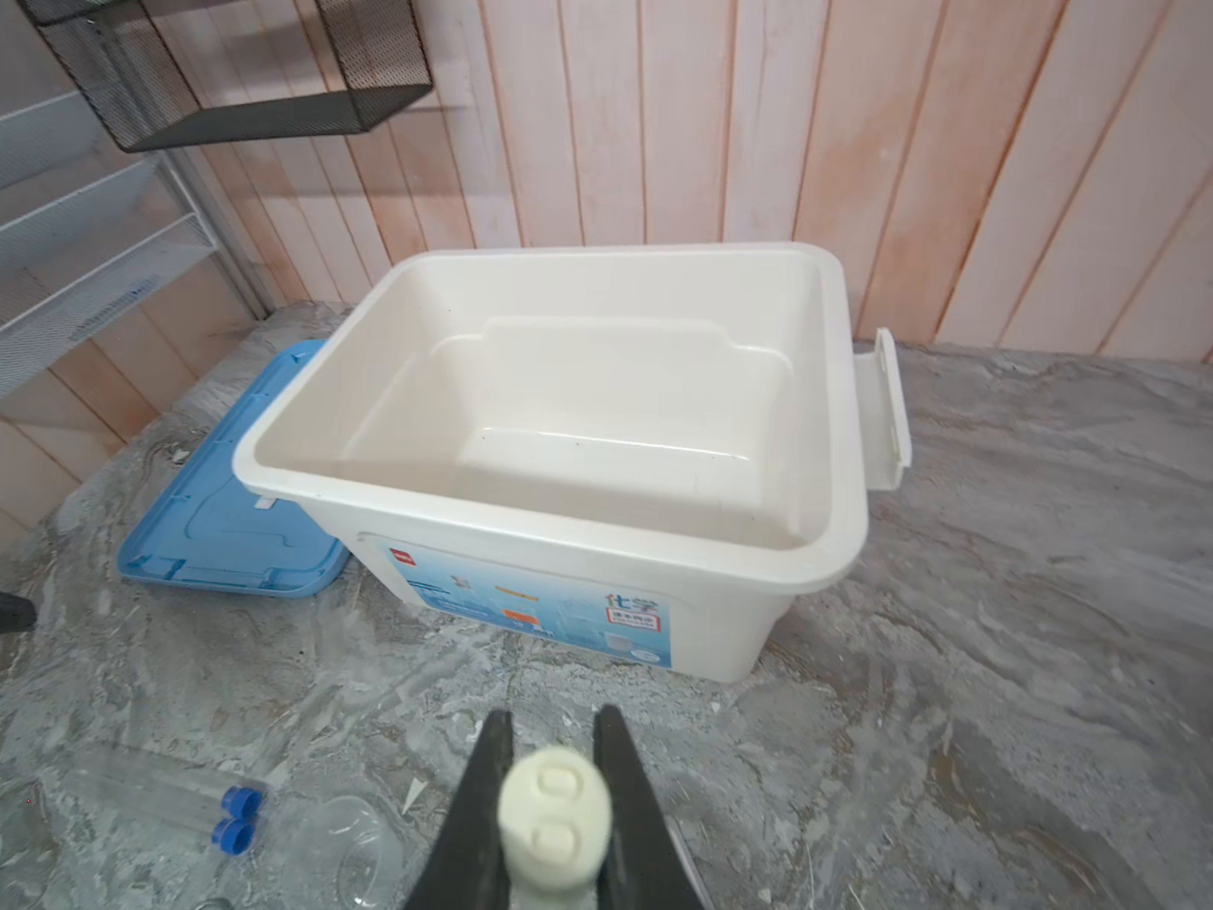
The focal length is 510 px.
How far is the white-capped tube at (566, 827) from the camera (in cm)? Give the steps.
Actual span ≈ 1.5 cm
Edges: (498, 827), (610, 827)
Span in the image = 610 − 498 = 112 px
Depth = focal length × actual span ÷ span in the image = 510 × 1.5 ÷ 112 = 6.8 cm
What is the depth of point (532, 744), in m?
0.324
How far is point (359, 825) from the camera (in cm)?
31.3
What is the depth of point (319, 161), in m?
0.625
